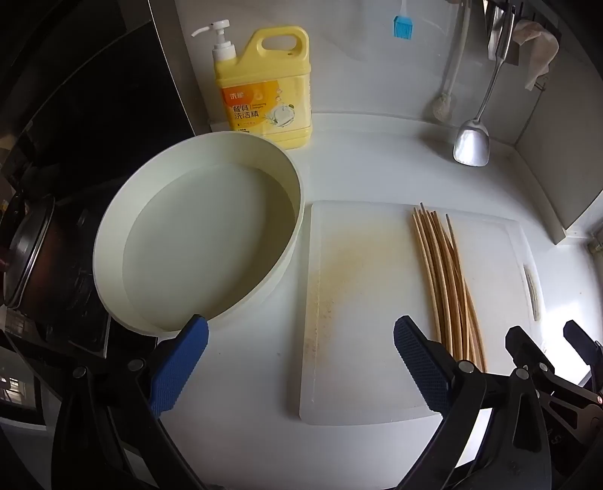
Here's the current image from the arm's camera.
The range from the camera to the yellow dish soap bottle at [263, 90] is 27.0 cm.
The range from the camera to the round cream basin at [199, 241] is 27.6 cm.
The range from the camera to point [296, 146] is 38.0 cm.
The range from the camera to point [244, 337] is 24.1 cm.
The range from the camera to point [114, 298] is 20.7 cm.
